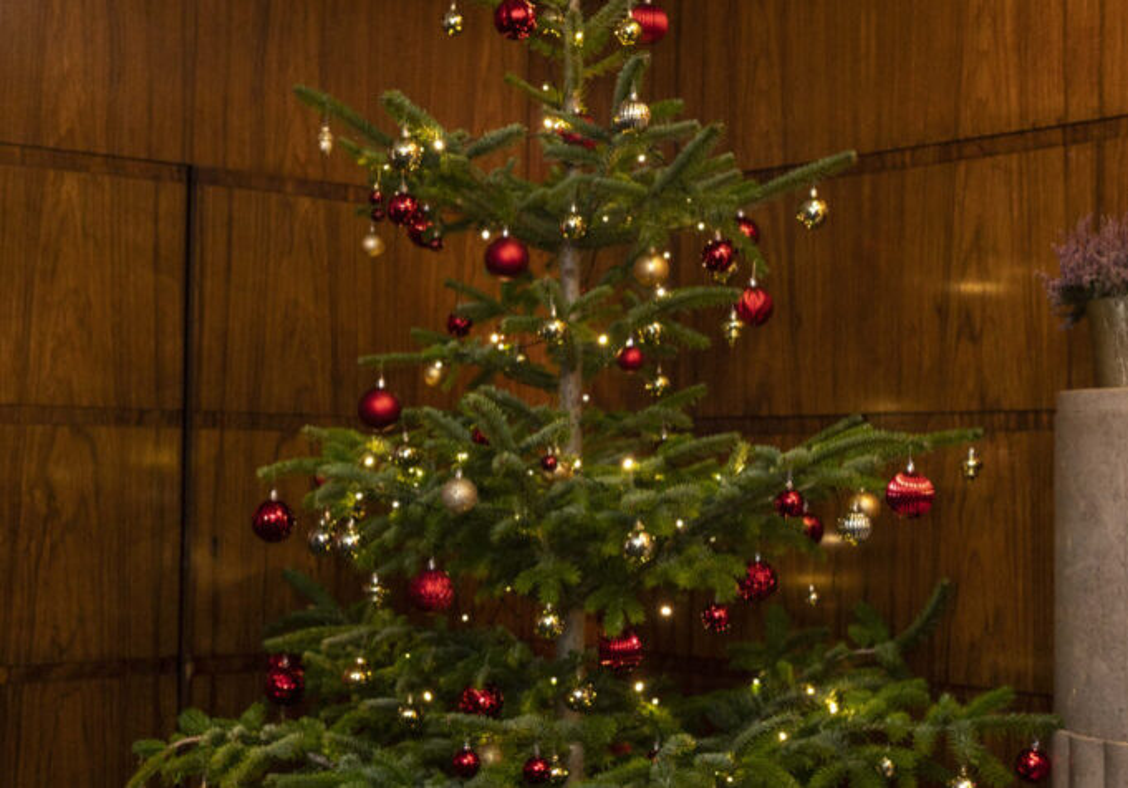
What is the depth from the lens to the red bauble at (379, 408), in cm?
327.7
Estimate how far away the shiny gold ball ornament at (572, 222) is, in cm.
312.1
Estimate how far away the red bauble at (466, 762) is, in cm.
295.3
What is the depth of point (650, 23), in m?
3.26
